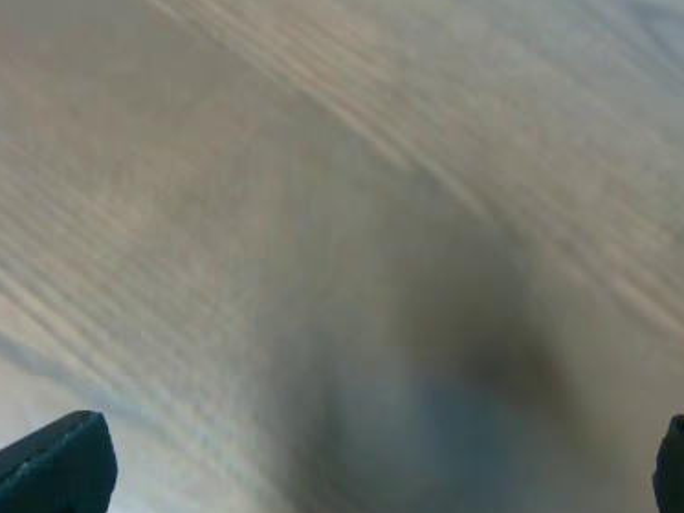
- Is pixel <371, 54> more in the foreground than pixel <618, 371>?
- No
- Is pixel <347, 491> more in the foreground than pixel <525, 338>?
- Yes
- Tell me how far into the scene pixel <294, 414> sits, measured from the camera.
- 26.5 centimetres
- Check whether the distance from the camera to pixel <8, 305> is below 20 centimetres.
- No
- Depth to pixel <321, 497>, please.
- 25.3 centimetres
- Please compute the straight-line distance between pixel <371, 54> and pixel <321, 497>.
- 25.3 centimetres
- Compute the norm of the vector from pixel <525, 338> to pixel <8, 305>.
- 24.0 centimetres
